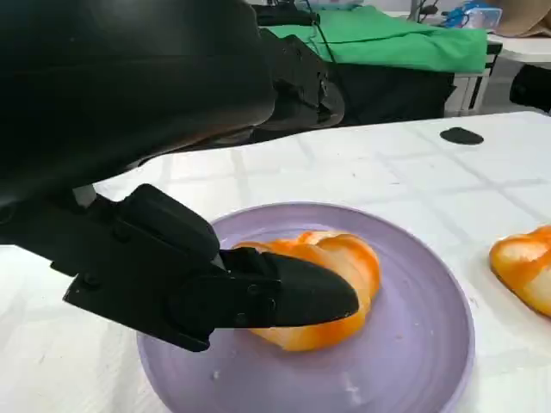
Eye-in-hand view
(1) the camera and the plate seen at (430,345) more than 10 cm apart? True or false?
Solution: True.
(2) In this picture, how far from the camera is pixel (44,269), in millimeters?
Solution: It's 276 mm away.
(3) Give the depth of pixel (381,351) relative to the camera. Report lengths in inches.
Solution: About 8.1 in.
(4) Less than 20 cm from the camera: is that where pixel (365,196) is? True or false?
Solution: False.
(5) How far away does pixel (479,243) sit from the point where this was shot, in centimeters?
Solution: Maybe 29.3 cm.
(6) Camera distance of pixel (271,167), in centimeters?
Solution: Maybe 42.6 cm.
